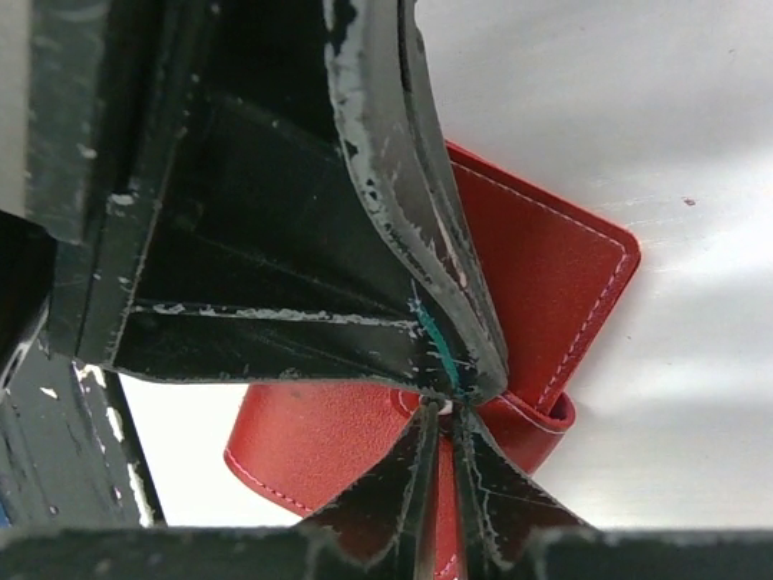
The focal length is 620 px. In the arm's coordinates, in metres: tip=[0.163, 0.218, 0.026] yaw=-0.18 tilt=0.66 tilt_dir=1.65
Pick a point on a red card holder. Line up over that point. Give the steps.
Red card holder: pixel (316, 429)
Spot straight below the gripper: (459, 388)
Gap right in the picture ≈ -0.035 m
Gap up in the picture ≈ -0.008 m
Picture right, in the arm's axes = (cos(yaw), sin(yaw)) = (cos(-0.18), sin(-0.18)) = (0.984, -0.179)
Picture up, in the arm's axes = (-sin(yaw), cos(yaw)) = (0.179, 0.984)
Move = gap right × picture right + gap up × picture up = -0.035 × (0.984, -0.179) + (-0.008) × (0.179, 0.984) = (-0.036, -0.002) m
New position = tip + move = (0.163, 0.218) + (-0.036, -0.002) = (0.127, 0.216) m
Distance to move = √((-0.036)² + (-0.002)²) = 0.036 m
Lined up before moving (within 0.02 m)? 0.036 ≥ 0.02, so no
